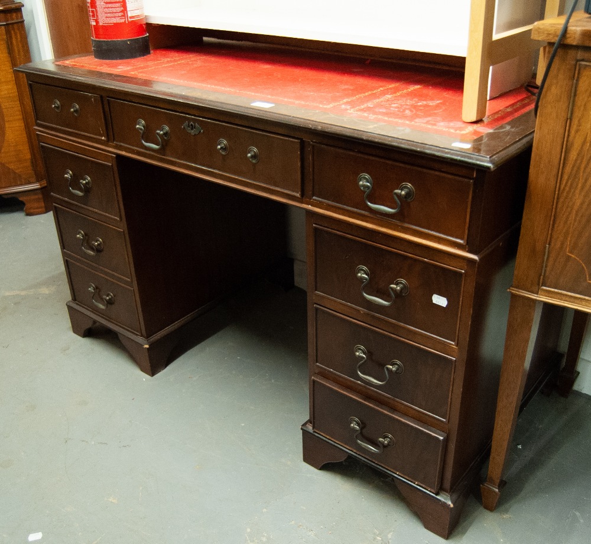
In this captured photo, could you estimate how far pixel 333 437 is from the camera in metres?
1.50

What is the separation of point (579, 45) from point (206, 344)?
146 centimetres

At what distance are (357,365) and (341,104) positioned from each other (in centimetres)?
55

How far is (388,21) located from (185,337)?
1142mm

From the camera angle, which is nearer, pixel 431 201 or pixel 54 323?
pixel 431 201

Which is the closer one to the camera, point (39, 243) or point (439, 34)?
point (439, 34)

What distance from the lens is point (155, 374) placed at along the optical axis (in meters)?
1.94

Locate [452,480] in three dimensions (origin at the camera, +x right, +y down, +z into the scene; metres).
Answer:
(0.34, 0.45, 1.33)

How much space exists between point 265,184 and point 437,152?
41 centimetres

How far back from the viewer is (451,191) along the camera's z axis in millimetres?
1038

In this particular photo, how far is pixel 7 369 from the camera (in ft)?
6.47

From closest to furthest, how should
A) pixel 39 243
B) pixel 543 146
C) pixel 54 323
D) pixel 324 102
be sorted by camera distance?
pixel 543 146 → pixel 324 102 → pixel 54 323 → pixel 39 243

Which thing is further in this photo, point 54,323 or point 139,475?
point 54,323

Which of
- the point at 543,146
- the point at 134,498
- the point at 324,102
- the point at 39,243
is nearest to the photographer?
the point at 543,146

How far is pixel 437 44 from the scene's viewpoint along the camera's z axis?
1.20 m

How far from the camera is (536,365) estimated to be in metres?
1.61

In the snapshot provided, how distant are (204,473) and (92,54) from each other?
1253 mm

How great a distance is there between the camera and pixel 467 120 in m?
1.12

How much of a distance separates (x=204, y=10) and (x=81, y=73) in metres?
0.43

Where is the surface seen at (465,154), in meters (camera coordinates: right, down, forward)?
(0.27, -0.19, 0.99)

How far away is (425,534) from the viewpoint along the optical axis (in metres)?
1.39

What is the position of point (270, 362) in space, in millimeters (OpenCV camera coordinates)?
(-79, 287, 1966)

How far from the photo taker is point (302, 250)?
2.33m
